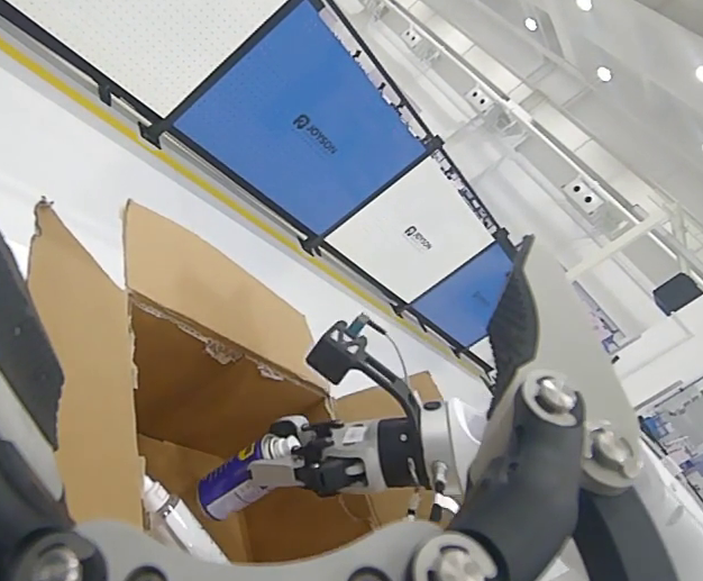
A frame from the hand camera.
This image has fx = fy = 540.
viewer distance to the box at <200, 342>	0.51 m
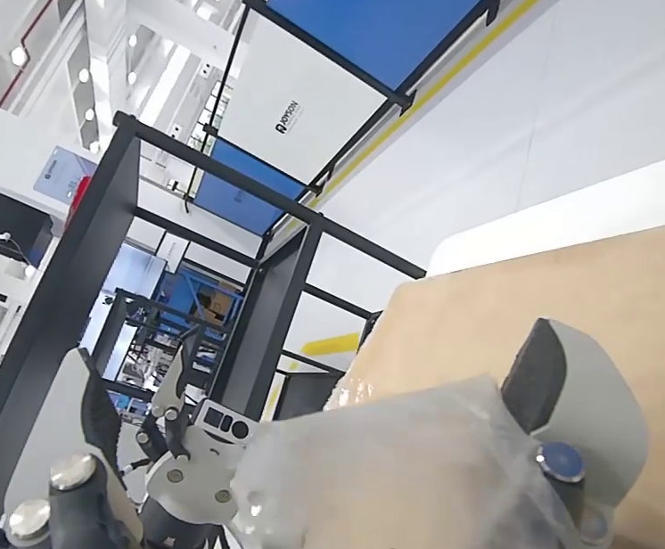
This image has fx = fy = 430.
viewer distance to pixel <458, 186>	1.87 m
